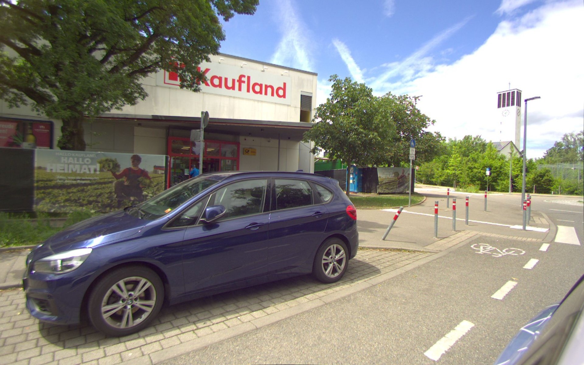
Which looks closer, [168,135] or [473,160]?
[168,135]

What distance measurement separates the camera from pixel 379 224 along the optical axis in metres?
9.35

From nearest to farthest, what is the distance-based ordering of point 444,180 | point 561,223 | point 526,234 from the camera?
point 526,234 < point 561,223 < point 444,180

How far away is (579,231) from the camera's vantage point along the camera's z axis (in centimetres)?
901

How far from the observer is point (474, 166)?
44.3 metres

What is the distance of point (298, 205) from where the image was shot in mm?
4085

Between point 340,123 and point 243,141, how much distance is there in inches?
432

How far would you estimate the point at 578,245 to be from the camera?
7.06 metres

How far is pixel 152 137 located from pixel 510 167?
148 feet

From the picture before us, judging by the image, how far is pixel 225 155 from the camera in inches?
1021

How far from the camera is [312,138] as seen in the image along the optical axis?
16.2 meters

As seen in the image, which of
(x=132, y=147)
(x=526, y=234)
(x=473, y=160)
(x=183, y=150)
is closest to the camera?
(x=526, y=234)

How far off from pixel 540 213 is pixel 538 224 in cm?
357

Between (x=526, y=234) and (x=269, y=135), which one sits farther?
(x=269, y=135)

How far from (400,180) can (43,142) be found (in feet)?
80.3

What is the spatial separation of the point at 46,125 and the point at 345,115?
18564 mm

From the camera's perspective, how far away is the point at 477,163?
44.2 metres

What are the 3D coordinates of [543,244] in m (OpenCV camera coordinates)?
(5.96, 1.47, 7.05)

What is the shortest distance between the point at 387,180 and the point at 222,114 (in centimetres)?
1350

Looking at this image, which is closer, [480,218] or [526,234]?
[526,234]

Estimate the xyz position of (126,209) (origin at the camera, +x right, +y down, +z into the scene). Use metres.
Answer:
(-2.19, 0.40, 4.09)

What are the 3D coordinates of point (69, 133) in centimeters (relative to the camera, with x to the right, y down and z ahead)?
(-981, -194, 1354)

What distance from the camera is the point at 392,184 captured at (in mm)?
22902
